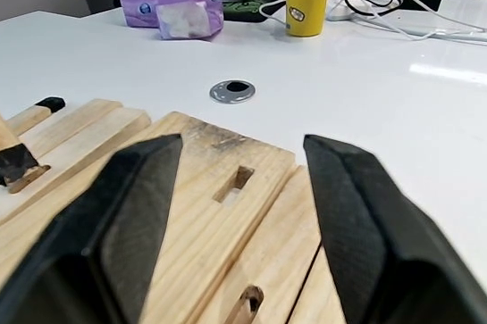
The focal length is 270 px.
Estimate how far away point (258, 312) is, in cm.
13.1
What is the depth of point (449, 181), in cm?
20.9
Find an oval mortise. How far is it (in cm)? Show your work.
Location: (240, 319)
Opposite edges: (233, 306), (254, 318)
Span in pixels = √((254 − 233)² + (318 − 306)²) = 24 px
Actual span ≈ 1.2 cm
Distance from the camera = focal length × actual span ÷ span in pixels = 270 × 1.2 ÷ 24 = 13.5 cm
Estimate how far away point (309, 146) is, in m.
0.10
